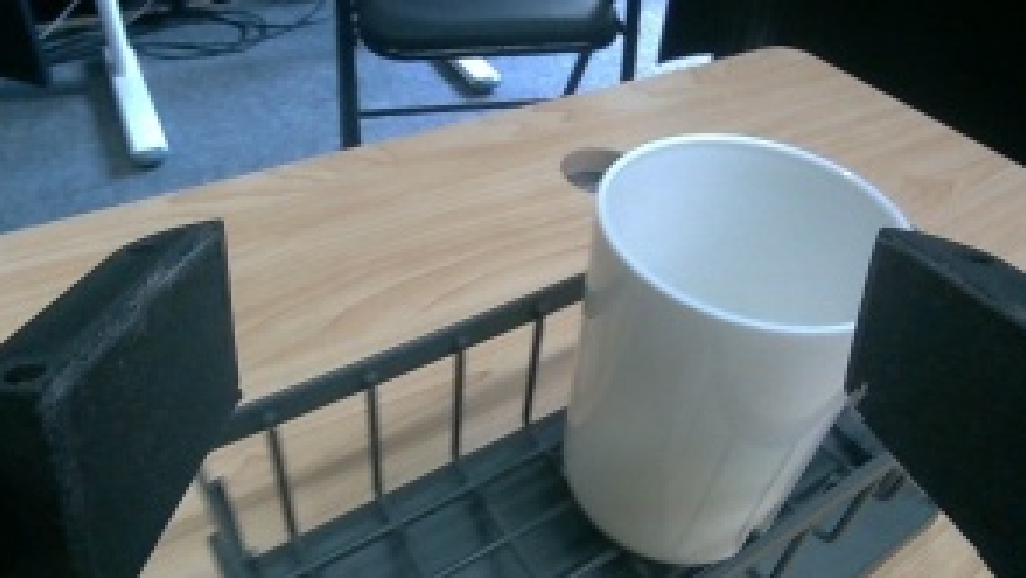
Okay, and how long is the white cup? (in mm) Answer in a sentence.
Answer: It comes to about 116 millimeters.
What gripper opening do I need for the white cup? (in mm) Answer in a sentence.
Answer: It's about 58 millimeters across.
